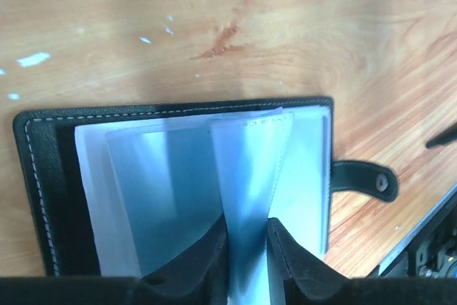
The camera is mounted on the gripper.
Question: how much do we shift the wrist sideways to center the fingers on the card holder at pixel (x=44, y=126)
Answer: 0.067 meters left

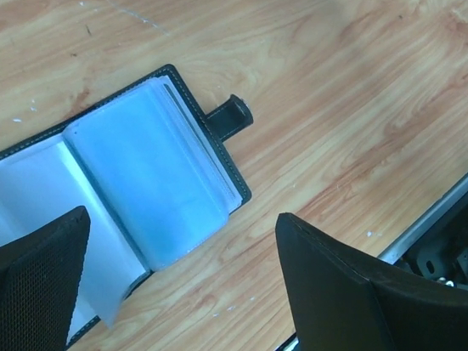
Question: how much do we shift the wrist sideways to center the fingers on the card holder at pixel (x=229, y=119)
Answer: 0.028 meters right

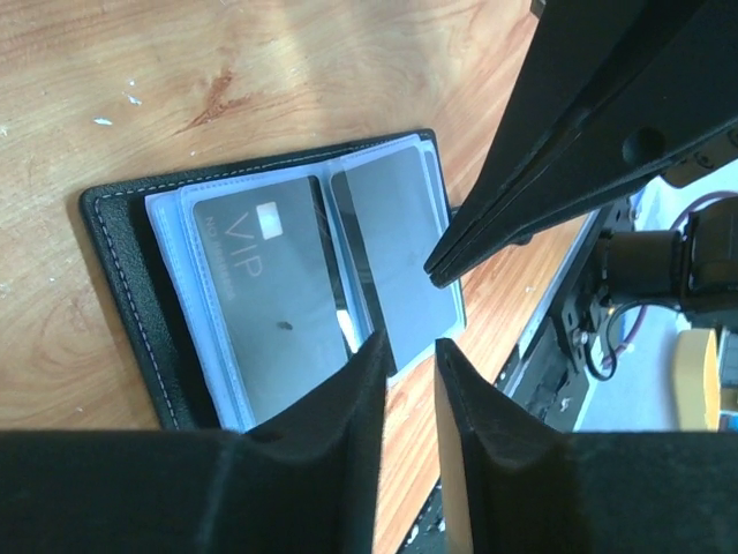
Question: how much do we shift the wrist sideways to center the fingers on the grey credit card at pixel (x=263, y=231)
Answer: 0.048 meters left

